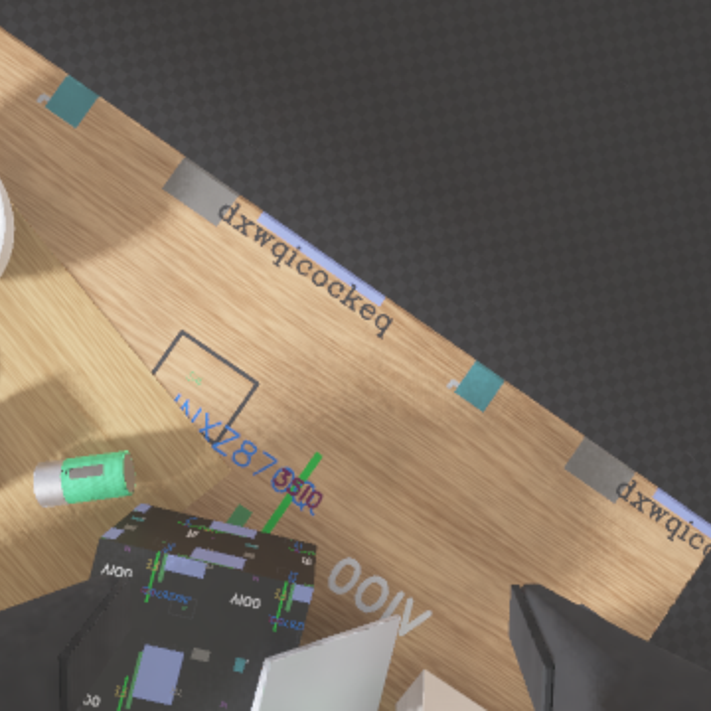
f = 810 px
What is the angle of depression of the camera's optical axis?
88 deg.
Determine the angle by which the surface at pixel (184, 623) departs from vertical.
90 deg.
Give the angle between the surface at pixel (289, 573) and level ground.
89 deg.
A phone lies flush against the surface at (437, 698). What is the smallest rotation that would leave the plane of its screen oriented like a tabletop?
76 deg.
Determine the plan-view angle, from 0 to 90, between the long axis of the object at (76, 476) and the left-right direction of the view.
7 deg.
